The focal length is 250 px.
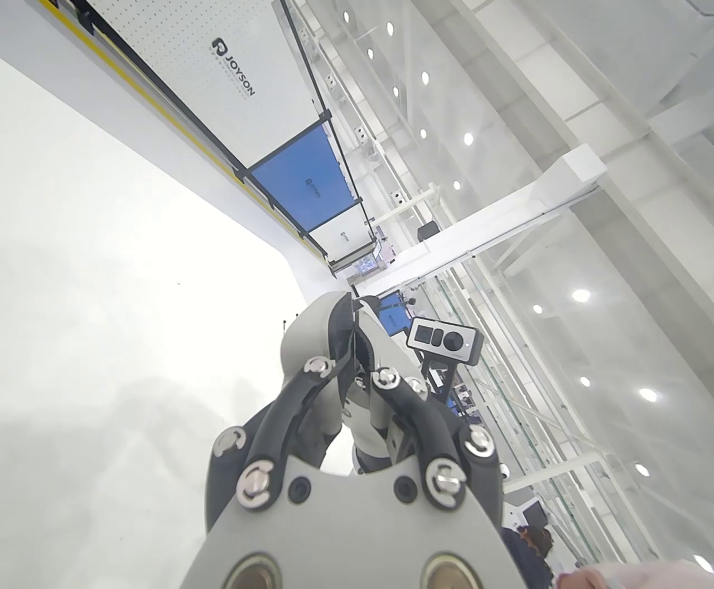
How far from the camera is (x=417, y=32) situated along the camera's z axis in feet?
12.02

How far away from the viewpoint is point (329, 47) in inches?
186.67

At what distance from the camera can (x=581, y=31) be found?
236.9 cm

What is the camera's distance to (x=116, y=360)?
213 millimetres

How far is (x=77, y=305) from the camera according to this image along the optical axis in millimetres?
204

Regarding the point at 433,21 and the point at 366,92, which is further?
the point at 366,92

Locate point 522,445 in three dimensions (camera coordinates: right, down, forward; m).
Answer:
(3.200, 2.689, 4.541)

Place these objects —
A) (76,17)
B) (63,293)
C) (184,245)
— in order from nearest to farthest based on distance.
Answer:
(63,293)
(184,245)
(76,17)

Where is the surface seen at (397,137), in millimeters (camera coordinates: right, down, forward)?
(981, -3118, 4828)

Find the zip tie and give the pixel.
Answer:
[352,340]

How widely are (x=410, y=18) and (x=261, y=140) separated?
3.83m

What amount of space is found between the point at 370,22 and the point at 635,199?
4910mm

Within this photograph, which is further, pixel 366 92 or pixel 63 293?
pixel 366 92

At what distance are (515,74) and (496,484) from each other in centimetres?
401.5

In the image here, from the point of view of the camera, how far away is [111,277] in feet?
0.79

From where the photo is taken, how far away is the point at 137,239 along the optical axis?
11.33 inches

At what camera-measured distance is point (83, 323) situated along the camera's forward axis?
20.2cm

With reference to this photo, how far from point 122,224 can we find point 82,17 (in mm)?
1766
